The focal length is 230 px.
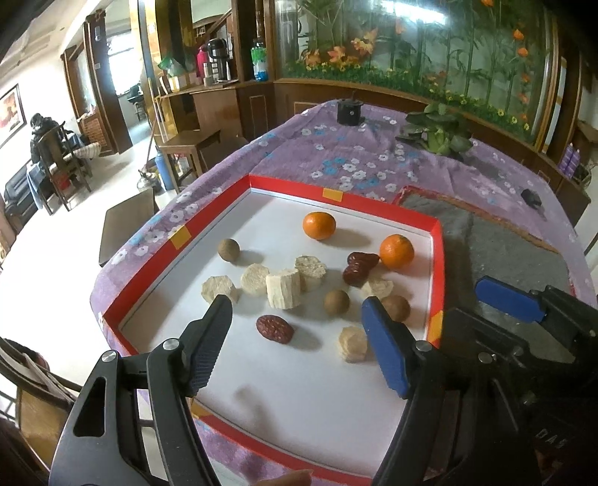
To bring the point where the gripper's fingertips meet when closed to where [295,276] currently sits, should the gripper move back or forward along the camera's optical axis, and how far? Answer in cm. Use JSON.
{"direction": "forward", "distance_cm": 4.2}

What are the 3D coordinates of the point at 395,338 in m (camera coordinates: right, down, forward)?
(0.039, 0.037, 0.079)

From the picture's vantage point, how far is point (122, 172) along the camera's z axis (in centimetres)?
204.8

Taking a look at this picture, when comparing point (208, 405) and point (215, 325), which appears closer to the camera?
point (215, 325)

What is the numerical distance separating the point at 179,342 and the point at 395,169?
40.1 cm

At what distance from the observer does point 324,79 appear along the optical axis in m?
1.133

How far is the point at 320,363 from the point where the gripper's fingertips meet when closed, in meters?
0.061

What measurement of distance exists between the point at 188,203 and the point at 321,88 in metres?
1.269

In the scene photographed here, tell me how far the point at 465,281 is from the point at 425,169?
0.838ft

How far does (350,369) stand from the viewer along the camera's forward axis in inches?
5.88

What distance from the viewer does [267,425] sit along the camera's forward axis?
0.398 feet

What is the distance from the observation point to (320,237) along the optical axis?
23.1 centimetres

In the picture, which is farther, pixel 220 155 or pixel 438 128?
pixel 220 155

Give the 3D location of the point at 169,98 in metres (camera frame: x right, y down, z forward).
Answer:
(-1.077, -1.235, 1.442)

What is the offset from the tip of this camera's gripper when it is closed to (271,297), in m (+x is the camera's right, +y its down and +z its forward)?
(-0.019, 0.005, 0.041)

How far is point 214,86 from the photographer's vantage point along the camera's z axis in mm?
1232

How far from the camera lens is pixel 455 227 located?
0.259 metres

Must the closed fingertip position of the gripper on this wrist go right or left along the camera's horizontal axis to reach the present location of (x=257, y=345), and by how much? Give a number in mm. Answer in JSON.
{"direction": "left", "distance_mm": 30}

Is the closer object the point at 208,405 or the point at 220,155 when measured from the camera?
the point at 208,405

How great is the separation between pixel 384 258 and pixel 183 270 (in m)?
0.201

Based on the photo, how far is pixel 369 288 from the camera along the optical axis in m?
0.182

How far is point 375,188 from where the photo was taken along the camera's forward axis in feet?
1.067

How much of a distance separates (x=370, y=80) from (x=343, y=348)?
1.428 meters

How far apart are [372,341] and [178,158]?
204.8 centimetres

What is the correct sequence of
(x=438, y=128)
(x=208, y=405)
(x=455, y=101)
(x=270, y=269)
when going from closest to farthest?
(x=208, y=405) < (x=270, y=269) < (x=438, y=128) < (x=455, y=101)

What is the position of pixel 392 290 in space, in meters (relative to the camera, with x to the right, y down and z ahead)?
(0.089, 0.042, 0.196)

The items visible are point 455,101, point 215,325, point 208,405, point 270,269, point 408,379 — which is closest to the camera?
point 408,379
